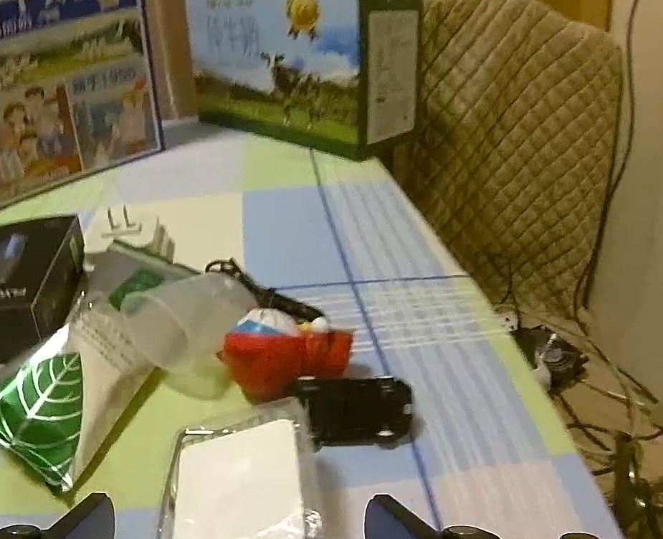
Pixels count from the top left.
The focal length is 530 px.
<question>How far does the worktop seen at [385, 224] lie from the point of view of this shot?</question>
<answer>47.0 centimetres.</answer>
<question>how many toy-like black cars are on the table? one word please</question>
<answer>one</answer>
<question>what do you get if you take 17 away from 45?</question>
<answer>45 minus 17 is 28.</answer>
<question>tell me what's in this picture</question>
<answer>a table with a checked pastel cloth holds a few cartons, a leaf-print packet, a clear plastic cup, a small red figure, a black car-shaped item and a clear-wrapped white pack, with a quilted chair and tangled cables beside it.</answer>
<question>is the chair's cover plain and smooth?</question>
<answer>no, it's quilted</answer>
